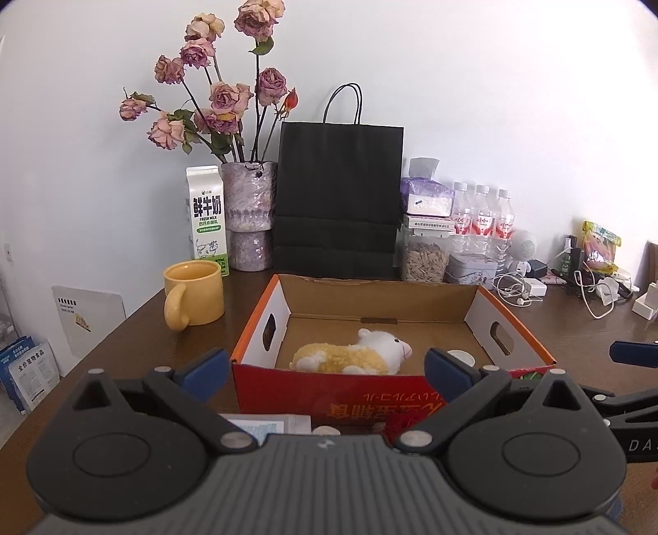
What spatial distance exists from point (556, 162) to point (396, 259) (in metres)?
0.556

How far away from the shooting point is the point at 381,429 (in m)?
0.264

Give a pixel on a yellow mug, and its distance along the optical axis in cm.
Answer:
(195, 292), 41.8 cm

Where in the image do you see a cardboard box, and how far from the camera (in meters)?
(370, 397), 0.254 meters

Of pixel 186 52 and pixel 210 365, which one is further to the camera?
pixel 186 52

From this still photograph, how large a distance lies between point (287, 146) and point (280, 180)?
72mm

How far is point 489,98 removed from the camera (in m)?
0.600

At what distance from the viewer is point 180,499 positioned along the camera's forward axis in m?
0.038

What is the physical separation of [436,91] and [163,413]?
0.783 meters

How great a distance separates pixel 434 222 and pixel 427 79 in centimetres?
36.6

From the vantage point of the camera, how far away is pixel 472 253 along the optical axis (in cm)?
67.3

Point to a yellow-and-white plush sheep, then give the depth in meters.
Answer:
(353, 358), 0.292 meters

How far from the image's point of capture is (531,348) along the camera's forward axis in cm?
29.4

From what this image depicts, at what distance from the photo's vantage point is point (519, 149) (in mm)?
637

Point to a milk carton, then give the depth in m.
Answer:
(206,217), 0.575 m

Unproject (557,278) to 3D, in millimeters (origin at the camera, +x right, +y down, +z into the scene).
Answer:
(644, 10, 687)

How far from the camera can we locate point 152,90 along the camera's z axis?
62.8 cm

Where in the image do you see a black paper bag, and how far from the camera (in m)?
[339,197], 0.609 m

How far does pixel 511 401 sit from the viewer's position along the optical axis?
0.261ft

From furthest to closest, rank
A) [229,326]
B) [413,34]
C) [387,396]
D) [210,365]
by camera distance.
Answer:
[413,34] → [229,326] → [387,396] → [210,365]

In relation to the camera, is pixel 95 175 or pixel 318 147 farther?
pixel 95 175

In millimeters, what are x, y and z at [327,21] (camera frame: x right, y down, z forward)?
(0, -616, 561)
